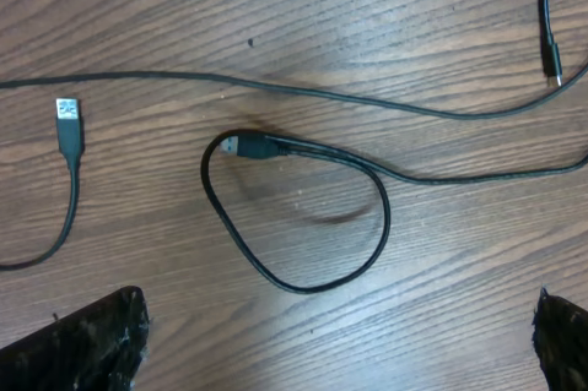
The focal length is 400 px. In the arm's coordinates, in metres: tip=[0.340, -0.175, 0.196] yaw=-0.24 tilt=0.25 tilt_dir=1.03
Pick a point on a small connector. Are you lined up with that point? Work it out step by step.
Small connector: pixel (69, 120)
Going straight down, the gripper lands at: (325, 157)
Error right in the picture: about -0.173 m
Error up in the picture: about 0.027 m
Picture right, in the arm's axes = (cos(yaw), sin(yaw)) = (cos(-0.24), sin(-0.24)) = (0.971, -0.238)
Picture up, in the arm's axes = (-sin(yaw), cos(yaw)) = (0.238, 0.971)
Move = error right * picture right + error up * picture up = -0.173 * (0.971, -0.238) + 0.027 * (0.238, 0.971) = (-0.162, 0.067) m
Goal = tip + move = (0.340, -0.175) + (-0.162, 0.067) = (0.178, -0.108) m
Distance to move = sqrt((-0.162)^2 + 0.067^2) = 0.175 m
Lined up (within 0.02 m)? 0.175 >= 0.02, so no
